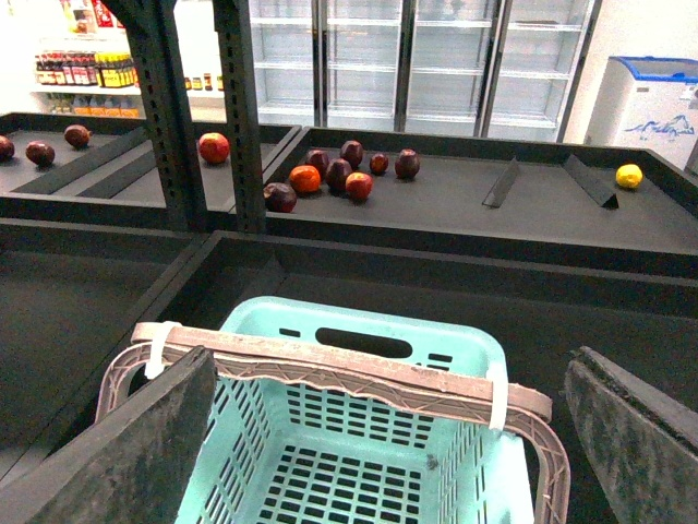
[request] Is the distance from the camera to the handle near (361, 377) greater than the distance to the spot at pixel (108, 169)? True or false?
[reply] False.
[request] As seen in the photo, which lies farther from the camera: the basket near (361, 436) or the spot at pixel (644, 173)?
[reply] spot at pixel (644, 173)
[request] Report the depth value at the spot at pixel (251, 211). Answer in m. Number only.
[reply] 0.883
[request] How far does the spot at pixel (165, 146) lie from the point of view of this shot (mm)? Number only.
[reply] 828
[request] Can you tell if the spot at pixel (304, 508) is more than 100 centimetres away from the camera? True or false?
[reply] False.
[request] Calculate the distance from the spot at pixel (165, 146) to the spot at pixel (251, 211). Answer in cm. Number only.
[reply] 20.0
